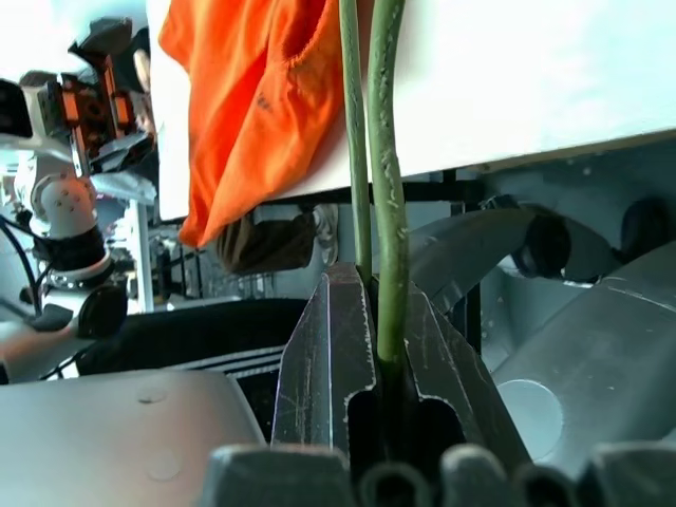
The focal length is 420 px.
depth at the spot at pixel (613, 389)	0.23 metres
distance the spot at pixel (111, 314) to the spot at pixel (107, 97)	0.23 metres
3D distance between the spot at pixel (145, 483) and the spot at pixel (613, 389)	0.25 metres
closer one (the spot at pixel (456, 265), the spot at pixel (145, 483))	the spot at pixel (145, 483)
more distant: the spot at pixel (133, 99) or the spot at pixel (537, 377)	the spot at pixel (133, 99)
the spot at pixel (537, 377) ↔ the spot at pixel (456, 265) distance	0.21 metres
